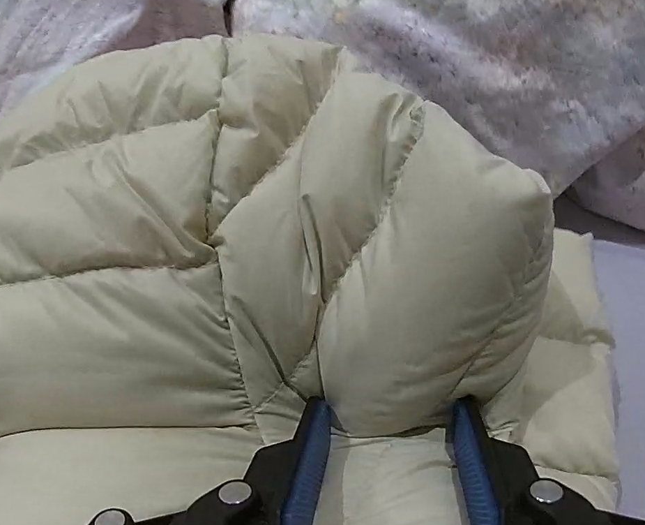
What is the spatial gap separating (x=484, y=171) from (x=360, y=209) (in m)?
0.030

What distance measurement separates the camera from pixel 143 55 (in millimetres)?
126

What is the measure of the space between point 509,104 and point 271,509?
0.668 ft

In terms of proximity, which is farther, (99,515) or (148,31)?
(148,31)

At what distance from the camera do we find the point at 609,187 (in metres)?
0.205

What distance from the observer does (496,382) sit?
3.88 inches

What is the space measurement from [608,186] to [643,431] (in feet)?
0.469

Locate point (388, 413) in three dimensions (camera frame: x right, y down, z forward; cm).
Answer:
(1.6, 3.8, 10.2)

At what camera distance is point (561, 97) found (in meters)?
0.184

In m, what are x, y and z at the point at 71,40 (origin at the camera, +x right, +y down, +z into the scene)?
(-0.186, -0.160, 0.238)

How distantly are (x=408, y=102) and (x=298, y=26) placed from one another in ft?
0.429

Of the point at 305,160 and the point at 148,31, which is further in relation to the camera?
the point at 148,31

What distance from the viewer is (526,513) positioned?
6.3 centimetres

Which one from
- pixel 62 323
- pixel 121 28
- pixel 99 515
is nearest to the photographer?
pixel 99 515

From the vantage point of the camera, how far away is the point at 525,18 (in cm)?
17.1

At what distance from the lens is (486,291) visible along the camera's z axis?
88 millimetres

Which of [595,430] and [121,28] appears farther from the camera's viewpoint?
[121,28]

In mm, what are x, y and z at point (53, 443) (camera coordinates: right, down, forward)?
(-76, 46, 93)

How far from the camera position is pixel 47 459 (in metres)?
0.089

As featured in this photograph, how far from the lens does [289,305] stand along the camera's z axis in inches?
4.10

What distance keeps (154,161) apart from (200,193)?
17 mm

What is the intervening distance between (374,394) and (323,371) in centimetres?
1.4

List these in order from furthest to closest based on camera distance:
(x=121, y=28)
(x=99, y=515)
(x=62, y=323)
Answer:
1. (x=121, y=28)
2. (x=62, y=323)
3. (x=99, y=515)
